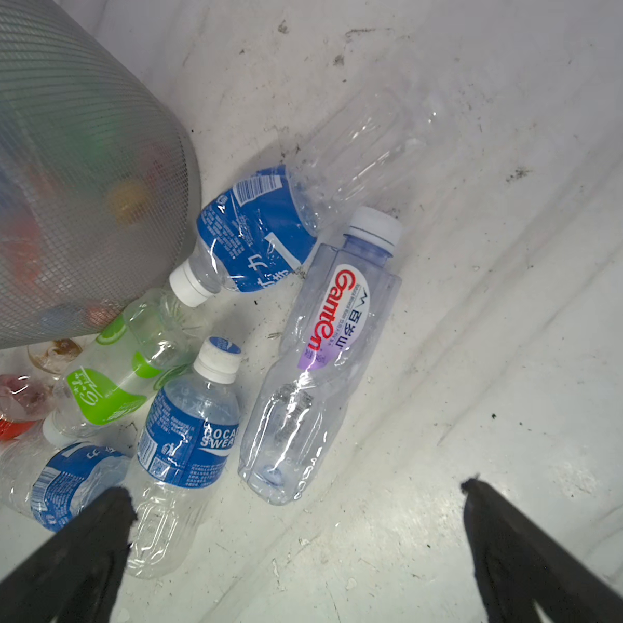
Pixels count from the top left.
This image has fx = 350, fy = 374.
1. pointing line of jaws within 3 cm of the white cap at <376, 228>
(yes/no)
No.
2. pointing line of jaws within 2 cm of the bottle at <348, 293>
(yes/no)
No.
3. Estimate how much forward motion is left before the fingertips come level with the bottle at <348, 293>. Report lengths in cm.
11.8 cm.
4. Is the gripper going to be short of the white cap at <376, 228> even after moving 6 cm in the direction it points? (yes/no)
Yes.
